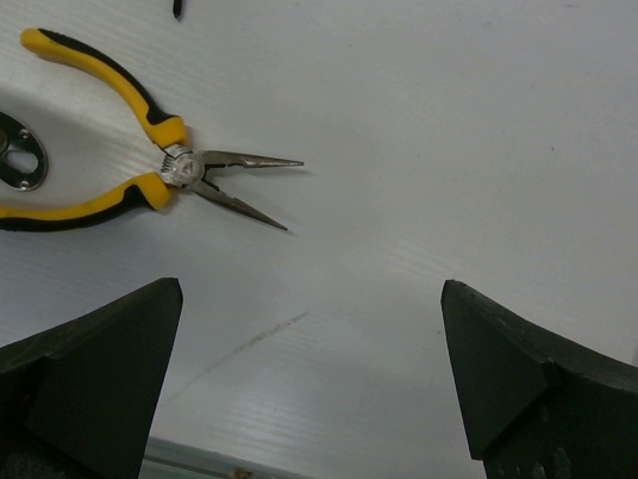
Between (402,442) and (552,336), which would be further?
(402,442)

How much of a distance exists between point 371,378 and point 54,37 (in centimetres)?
24.1

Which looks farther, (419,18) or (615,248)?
(615,248)

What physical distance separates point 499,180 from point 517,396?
0.693 feet

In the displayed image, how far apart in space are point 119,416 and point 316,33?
22.3 cm

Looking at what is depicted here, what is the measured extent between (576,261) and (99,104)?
29.1 cm

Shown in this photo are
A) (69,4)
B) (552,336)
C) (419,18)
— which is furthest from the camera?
(419,18)

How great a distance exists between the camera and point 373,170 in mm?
266

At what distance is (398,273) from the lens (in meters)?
0.268

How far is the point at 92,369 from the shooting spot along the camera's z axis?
0.314ft

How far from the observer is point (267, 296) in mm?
257

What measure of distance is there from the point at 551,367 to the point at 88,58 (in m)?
0.240

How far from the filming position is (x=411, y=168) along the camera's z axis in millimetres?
269

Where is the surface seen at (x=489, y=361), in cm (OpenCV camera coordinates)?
(3.9, 2.7, 10.5)

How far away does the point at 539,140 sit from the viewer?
0.923 ft

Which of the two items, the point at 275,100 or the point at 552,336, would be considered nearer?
the point at 552,336

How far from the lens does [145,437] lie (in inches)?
4.90

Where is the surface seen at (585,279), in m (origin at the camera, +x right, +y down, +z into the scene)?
(0.166, 0.025, 0.287)

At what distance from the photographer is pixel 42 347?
90 millimetres

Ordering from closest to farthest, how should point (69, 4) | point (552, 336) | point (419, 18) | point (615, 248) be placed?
point (552, 336) < point (69, 4) < point (419, 18) < point (615, 248)

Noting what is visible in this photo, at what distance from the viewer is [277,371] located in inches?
10.18

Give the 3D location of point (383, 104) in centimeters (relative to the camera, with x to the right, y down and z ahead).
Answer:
(3.7, -7.8, 26.7)

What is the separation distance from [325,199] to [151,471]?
0.178 m
